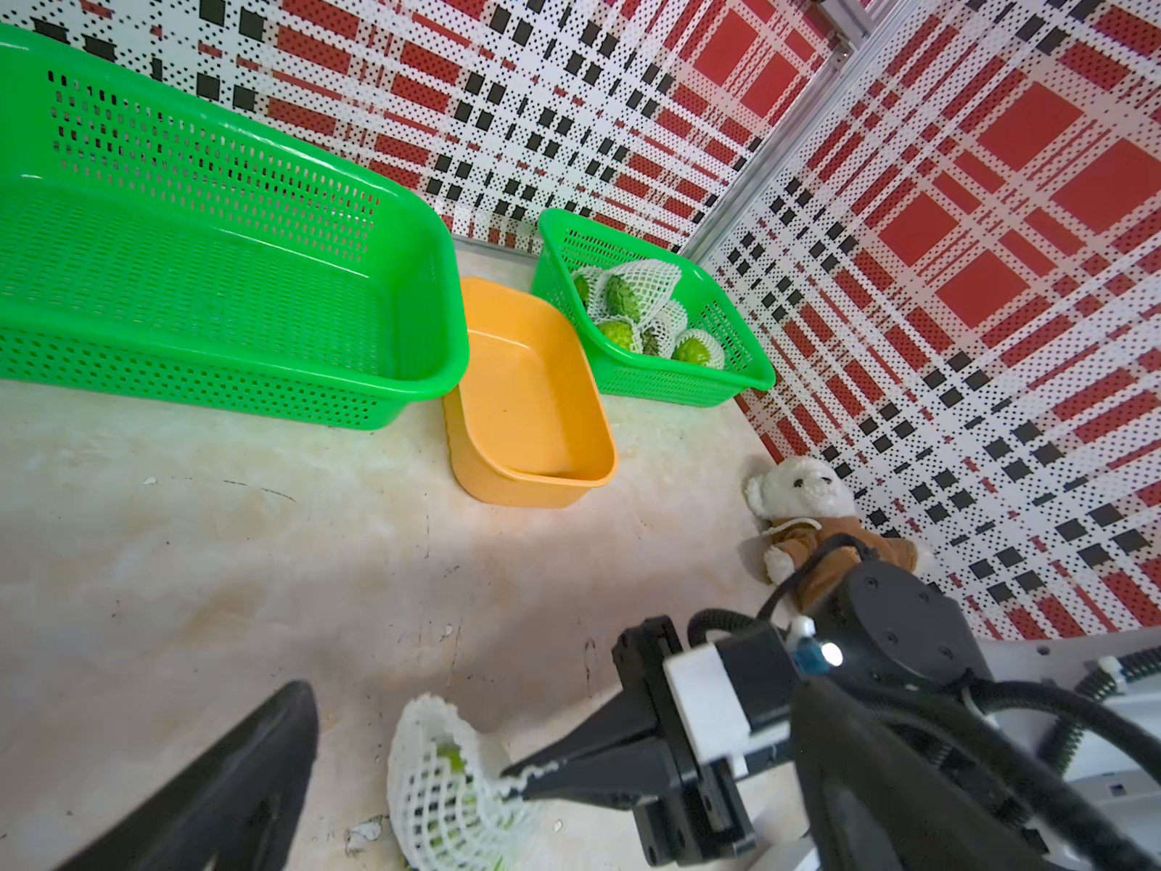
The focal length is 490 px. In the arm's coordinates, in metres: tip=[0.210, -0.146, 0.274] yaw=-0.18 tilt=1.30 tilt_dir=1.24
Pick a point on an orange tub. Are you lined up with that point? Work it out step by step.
Orange tub: pixel (533, 451)
Spot straight below the gripper: (316, 866)
Offset right in the image ≈ 0.114 m
Offset up in the image ≈ 0.319 m
Image right, in the arm's axes = (cos(yaw), sin(yaw)) = (cos(-0.18), sin(-0.18)) = (0.984, -0.179)
Image up, in the arm's axes = (-sin(yaw), cos(yaw)) = (0.179, 0.984)
Move = offset right × image right + offset up × image up = 0.114 × (0.984, -0.179) + 0.319 × (0.179, 0.984) = (0.169, 0.293) m
Target = tip + move = (0.210, -0.146) + (0.169, 0.293) = (0.379, 0.147) m
Distance to move = √(0.169² + 0.293²) = 0.338 m
Lined up (within 0.02 m)? 0.338 ≥ 0.02, so no
